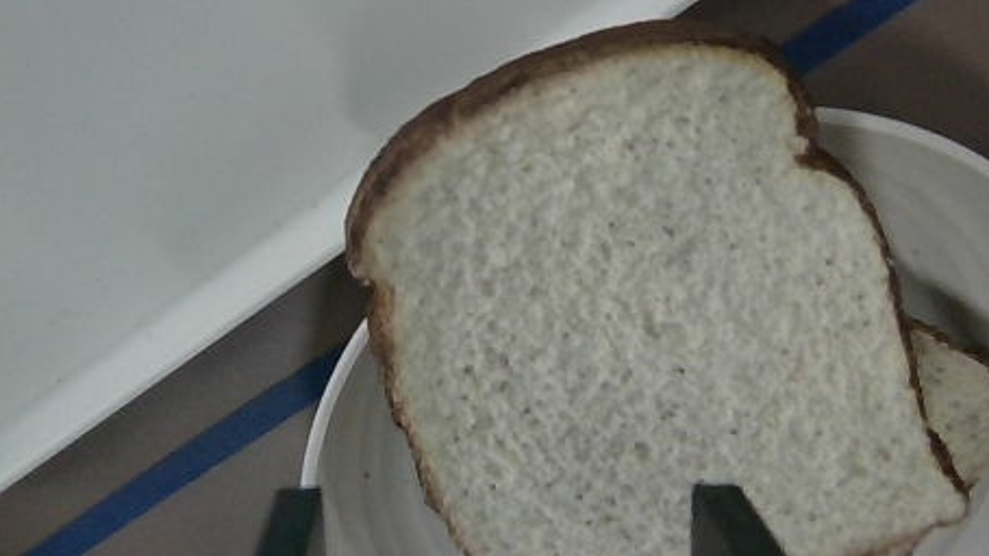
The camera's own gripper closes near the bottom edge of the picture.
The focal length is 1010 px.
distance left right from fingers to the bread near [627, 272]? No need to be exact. right by 26 millimeters
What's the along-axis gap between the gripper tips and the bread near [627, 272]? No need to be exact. 38 millimeters
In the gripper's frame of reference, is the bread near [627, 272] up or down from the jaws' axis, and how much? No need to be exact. up by 35 millimeters
